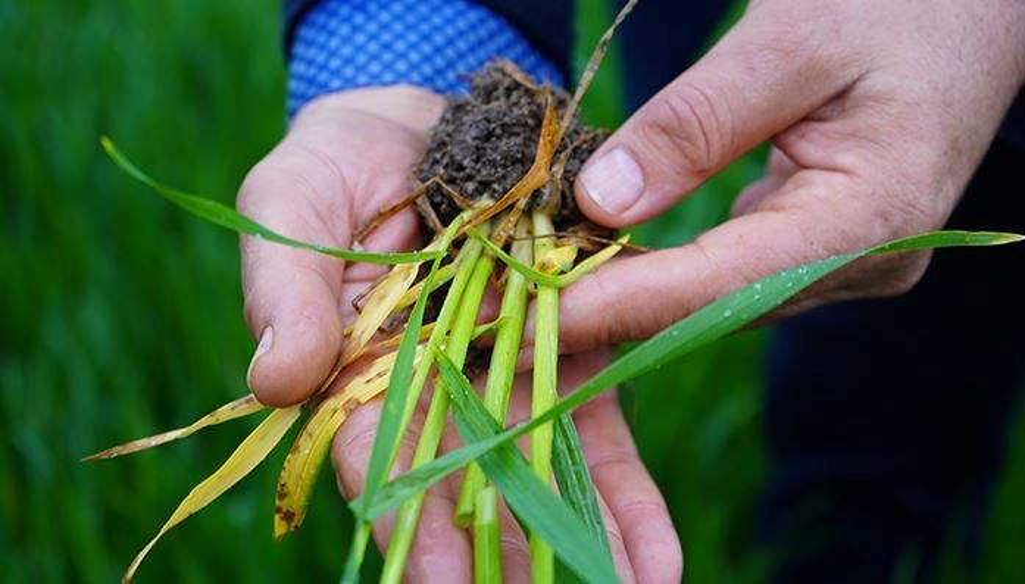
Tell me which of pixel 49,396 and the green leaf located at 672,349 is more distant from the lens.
pixel 49,396
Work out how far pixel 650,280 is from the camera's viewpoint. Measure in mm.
426 mm
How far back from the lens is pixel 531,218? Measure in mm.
459 mm
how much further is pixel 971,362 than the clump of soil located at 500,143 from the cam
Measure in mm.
126 mm
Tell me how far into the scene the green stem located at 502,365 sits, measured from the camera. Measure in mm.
402 mm
